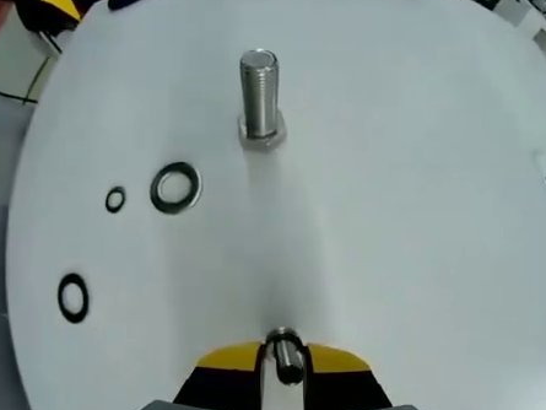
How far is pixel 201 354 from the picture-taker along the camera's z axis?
130 millimetres

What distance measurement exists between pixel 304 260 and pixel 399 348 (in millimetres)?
85

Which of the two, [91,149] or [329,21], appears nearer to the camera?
[91,149]

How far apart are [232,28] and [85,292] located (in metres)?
0.267

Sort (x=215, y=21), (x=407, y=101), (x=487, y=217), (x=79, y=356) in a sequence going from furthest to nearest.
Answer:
(x=215, y=21), (x=407, y=101), (x=487, y=217), (x=79, y=356)

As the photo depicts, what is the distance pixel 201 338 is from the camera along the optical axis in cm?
13.3

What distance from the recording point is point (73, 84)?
203 millimetres

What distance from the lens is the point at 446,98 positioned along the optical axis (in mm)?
200

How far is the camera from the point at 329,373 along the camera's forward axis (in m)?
0.079

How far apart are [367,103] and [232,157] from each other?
115 millimetres

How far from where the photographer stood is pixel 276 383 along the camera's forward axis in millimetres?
125

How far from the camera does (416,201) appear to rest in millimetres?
163

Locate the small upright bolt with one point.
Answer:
[286, 354]

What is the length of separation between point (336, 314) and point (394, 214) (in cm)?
7.6

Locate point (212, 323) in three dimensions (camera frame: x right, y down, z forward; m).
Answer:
(-0.035, 0.068, 0.136)

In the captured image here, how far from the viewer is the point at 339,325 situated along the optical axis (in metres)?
0.137

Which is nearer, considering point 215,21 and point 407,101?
point 407,101

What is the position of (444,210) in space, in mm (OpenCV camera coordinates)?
(126, 1, 162)
